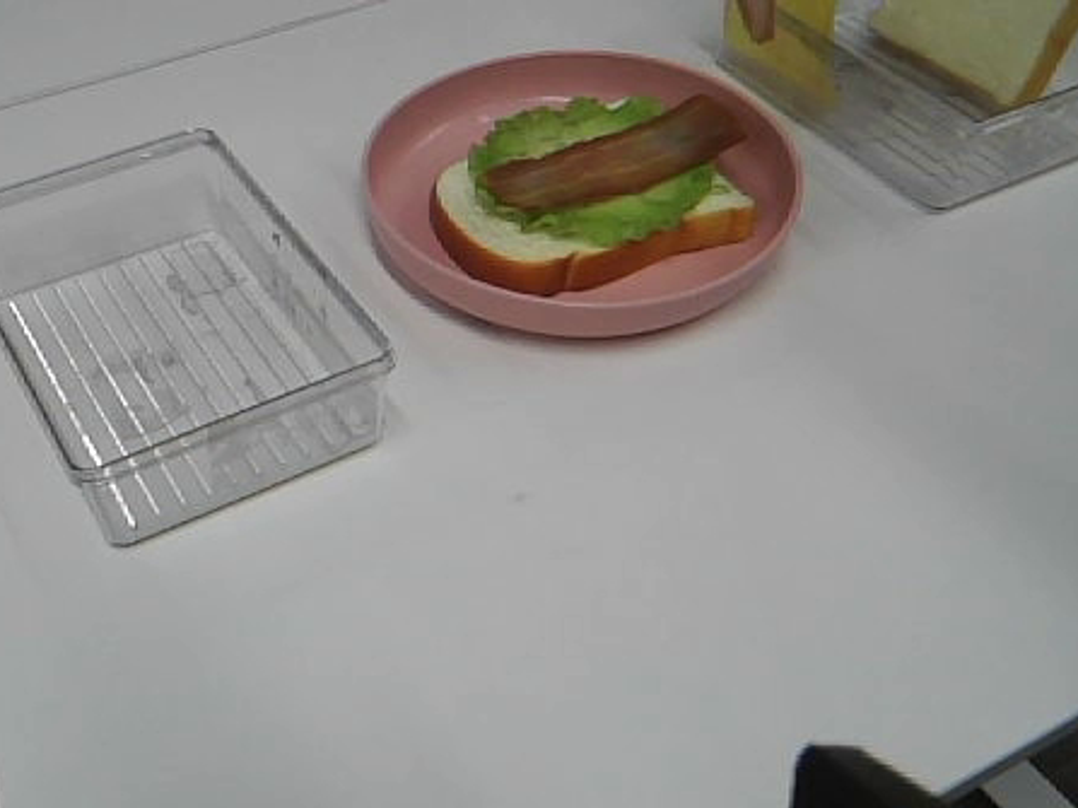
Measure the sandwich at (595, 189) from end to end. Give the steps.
Physical size ~ 13.4 cm
Edges: (434, 226), (710, 164)
Apparent size = sqrt((710 - 434)**2 + (226 - 164)**2) = 283 px
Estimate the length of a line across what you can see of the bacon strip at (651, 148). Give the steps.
Physical size ~ 12.4 cm
Edges: (503, 201), (737, 118)
Apparent size = sqrt((737 - 503)**2 + (201 - 118)**2) = 248 px
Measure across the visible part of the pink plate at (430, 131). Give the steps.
Physical size ~ 20.4 cm
Edges: (367, 194), (799, 194)
Apparent size = 799 - 367 = 432 px
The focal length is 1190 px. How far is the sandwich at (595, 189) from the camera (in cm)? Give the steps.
Distance = focal length * physical size / apparent size = 1190 * 13.4 / 283 = 56.3 cm
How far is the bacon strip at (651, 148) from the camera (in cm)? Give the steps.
Distance = focal length * physical size / apparent size = 1190 * 12.4 / 248 = 59.5 cm
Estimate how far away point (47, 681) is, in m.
0.43
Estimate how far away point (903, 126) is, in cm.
58.8
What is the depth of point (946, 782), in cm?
39.2
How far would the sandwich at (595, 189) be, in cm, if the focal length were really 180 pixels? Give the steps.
Distance = focal length * physical size / apparent size = 180 * 13.4 / 283 = 8.5 cm
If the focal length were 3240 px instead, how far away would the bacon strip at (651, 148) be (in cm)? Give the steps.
Distance = focal length * physical size / apparent size = 3240 * 12.4 / 248 = 162.0 cm
